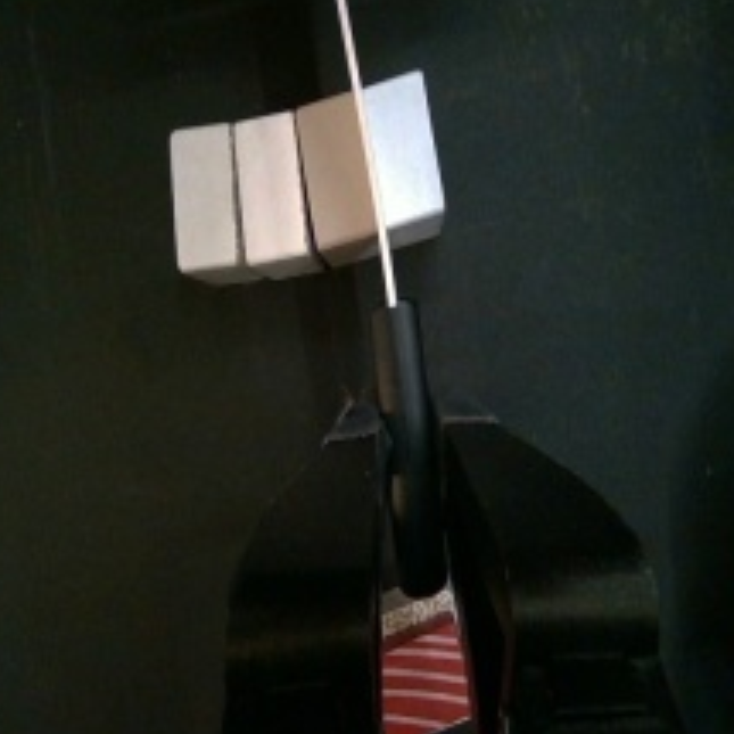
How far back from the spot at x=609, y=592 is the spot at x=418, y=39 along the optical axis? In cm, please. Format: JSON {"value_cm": 14.1}
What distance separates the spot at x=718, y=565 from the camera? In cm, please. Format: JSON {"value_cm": 20.2}
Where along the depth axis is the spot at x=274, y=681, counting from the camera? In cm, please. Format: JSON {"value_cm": 7.2}
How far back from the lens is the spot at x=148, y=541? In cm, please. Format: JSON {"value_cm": 21.4}
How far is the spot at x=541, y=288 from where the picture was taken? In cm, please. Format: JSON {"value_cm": 20.8}
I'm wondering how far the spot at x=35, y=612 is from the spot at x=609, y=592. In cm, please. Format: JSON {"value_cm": 22.3}
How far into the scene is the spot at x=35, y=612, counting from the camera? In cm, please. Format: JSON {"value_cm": 21.5}
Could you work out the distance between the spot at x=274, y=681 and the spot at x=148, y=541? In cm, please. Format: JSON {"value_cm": 16.1}
